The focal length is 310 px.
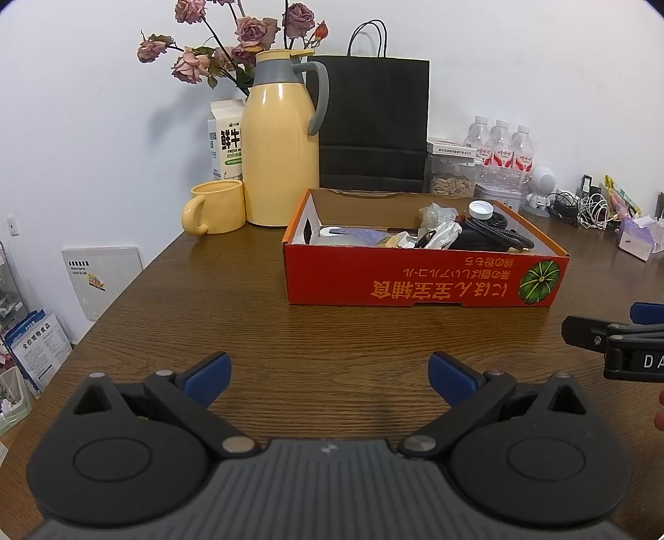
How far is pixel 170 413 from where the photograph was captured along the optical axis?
0.07 meters

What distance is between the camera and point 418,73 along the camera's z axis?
50.9 centimetres

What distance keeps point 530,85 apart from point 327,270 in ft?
2.57

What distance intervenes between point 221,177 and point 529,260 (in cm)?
54.9

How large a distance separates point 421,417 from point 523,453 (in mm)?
172

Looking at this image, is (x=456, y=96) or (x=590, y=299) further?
(x=456, y=96)

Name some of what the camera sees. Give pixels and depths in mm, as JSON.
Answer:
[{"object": "milk carton", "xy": [226, 141], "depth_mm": 539}, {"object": "black paper bag", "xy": [374, 125], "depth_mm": 581}, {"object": "yellow mug", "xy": [214, 208], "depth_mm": 490}, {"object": "red cardboard box", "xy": [419, 283], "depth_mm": 308}, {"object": "brown wooden table", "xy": [233, 316], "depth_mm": 313}, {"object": "yellow thermos jug", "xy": [280, 146], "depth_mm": 468}]

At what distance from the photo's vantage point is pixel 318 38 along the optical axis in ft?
1.33

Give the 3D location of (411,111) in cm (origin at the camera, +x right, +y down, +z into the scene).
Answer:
(16.5, -33.9, 55.5)

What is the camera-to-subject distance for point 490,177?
668 mm

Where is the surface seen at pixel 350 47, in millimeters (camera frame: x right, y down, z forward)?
(48, -539, 582)

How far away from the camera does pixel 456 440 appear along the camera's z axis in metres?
0.06

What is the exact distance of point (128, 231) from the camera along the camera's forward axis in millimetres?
834

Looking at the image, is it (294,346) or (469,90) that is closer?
(294,346)

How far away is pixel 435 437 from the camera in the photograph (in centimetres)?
6.3

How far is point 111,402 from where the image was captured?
0.07 m

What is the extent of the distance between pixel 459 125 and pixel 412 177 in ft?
0.74

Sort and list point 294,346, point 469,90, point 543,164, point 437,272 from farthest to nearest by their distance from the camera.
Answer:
point 543,164, point 469,90, point 437,272, point 294,346
